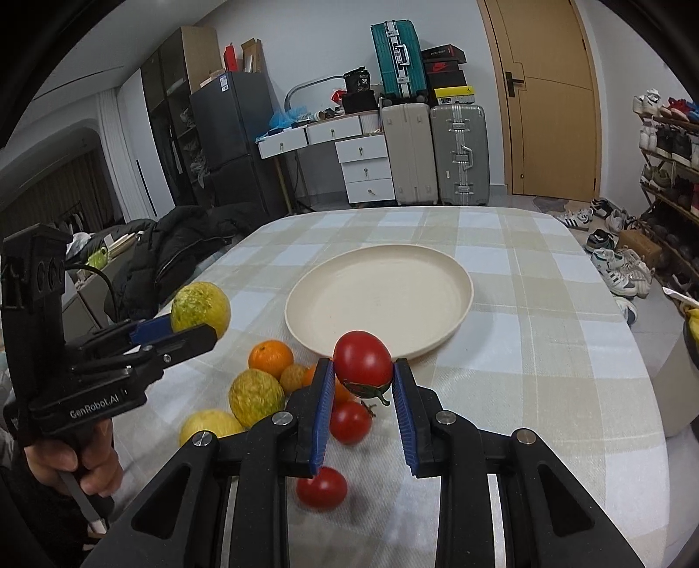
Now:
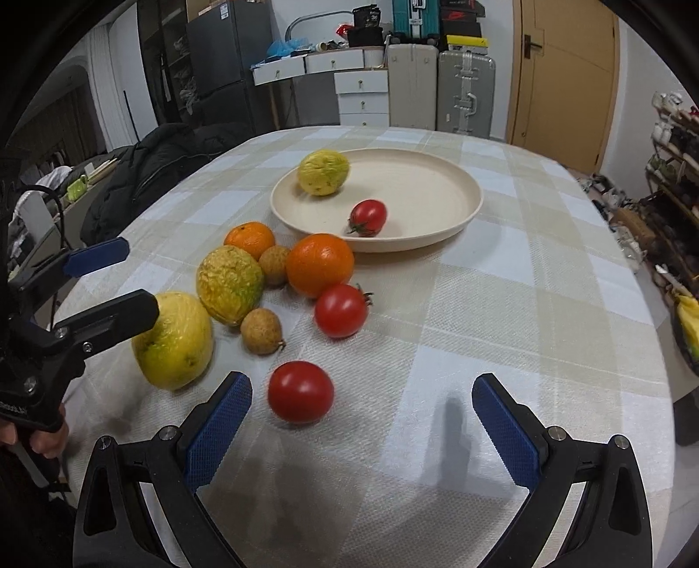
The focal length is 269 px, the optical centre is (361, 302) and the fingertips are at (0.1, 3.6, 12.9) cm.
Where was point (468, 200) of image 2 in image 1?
[461, 295]
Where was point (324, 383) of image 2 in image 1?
[339, 481]
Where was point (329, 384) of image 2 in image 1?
[343, 481]
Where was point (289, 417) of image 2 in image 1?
[314, 505]
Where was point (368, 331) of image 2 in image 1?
[374, 435]
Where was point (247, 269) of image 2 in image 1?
[268, 392]
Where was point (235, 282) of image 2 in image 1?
[260, 404]
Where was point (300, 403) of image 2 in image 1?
[321, 496]
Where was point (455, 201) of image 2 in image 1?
[450, 298]
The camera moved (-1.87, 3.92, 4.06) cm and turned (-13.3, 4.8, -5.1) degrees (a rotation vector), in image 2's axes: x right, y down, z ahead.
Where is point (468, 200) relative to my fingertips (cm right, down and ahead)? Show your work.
Same point in image 1: (461, 295)
Lens distortion: too large to triangulate
Depth by eye ≈ 25.1 cm
Right of the camera ≈ 11.1 cm
Down from the camera ≈ -10.7 cm
From the fingertips = (right, down, depth) − fingertips = (11.1, -10.7, 25.1) − (0.1, 3.6, 12.9) = (11.0, -14.3, 12.2) cm
Between the fingers? no
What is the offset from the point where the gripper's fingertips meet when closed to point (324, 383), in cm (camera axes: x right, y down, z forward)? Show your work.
Same point in image 1: (339, 481)
Lens distortion: too large to triangulate
Depth by eye ≈ 12.6 cm
Right of the camera ≈ -1.8 cm
Down from the camera ≈ 4.0 cm
From the fingertips = (right, down, depth) − fingertips = (-1.8, 4.0, 12.6) − (0.1, 3.6, 12.9) = (-1.9, 0.4, -0.3) cm
Between the fingers? yes
